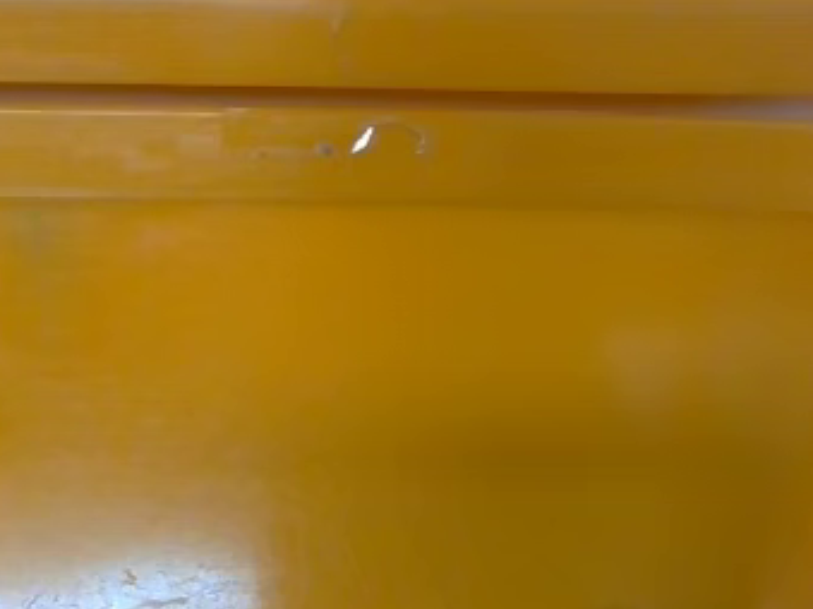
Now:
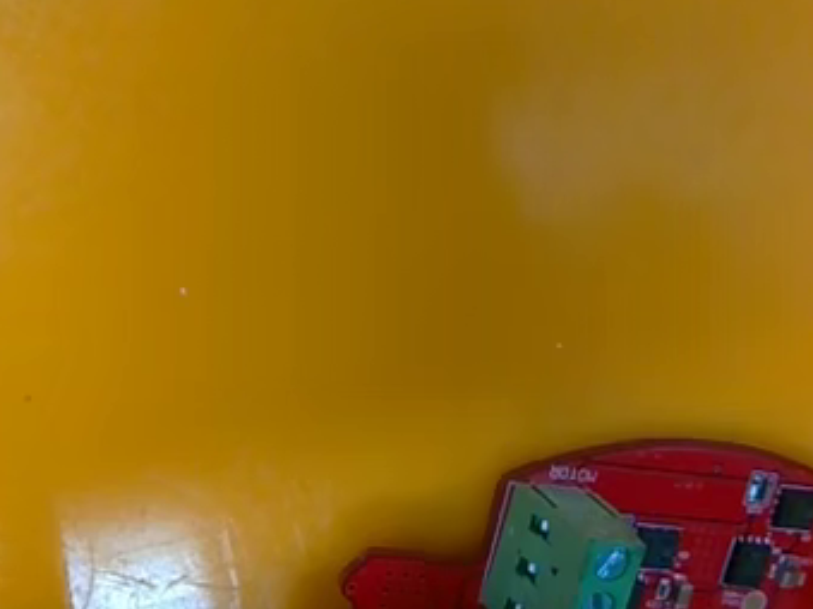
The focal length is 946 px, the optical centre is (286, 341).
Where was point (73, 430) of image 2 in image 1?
[402, 602]
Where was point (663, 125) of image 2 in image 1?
[656, 539]
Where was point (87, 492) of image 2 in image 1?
out of view
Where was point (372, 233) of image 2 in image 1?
[534, 557]
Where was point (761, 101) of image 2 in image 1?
[697, 538]
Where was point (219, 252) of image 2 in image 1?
[475, 553]
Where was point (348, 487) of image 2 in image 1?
out of view
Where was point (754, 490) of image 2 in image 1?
out of view
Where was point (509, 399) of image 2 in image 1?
out of view
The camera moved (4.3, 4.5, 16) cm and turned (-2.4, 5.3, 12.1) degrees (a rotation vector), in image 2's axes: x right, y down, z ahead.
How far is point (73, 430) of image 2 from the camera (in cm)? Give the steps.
Same point in image 1: (402, 602)
Lens distortion: small
Without the rotation = (402, 602) rotated by (2.4, -5.3, -12.1) degrees = (361, 538)
Shift in x = 361 - 73 = 288 px
Pixels from centre = 361 - 286 = 75 px
Depth = (focal length × move right - pixels from centre × move ahead) / shift = (946 × 4.3 - 75 × 16) / 288 = (4067.8 - 1200) / 288 = 2867.8 / 288 = 10.0 cm
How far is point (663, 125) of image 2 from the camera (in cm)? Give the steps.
Same point in image 1: (656, 539)
Lens distortion: small
Without the rotation = (656, 539) rotated by (2.4, -5.3, -12.1) degrees = (585, 423)
Shift in y = 423 - 125 = 298 px
Pixels from centre = 423 - 341 = 82 px
Depth = (focal length × move down - pixels from centre × move ahead) / shift = (946 × 4.5 - 82 × 16) / 298 = (4257 - 1312) / 298 = 2945 / 298 = 9.9 cm
